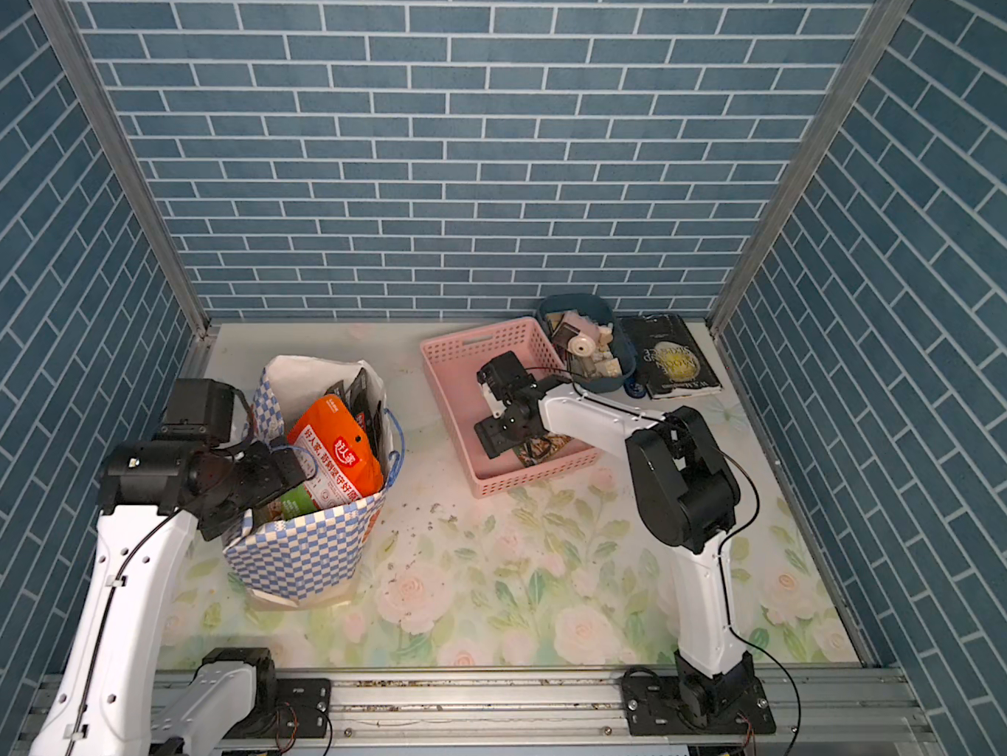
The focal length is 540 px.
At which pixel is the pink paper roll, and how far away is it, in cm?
(582, 346), 110.6 cm
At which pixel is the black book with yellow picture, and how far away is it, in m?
(668, 362), 1.145 m
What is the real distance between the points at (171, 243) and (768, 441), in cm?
127.1
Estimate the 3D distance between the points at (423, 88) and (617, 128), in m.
0.339
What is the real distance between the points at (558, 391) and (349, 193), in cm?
56.8
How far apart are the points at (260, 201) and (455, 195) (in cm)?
37.3
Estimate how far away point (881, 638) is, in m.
0.820
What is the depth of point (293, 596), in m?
0.743
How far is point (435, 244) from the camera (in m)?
1.117
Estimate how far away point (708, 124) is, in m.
0.927
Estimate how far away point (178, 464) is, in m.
0.459
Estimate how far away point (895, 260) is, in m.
0.794
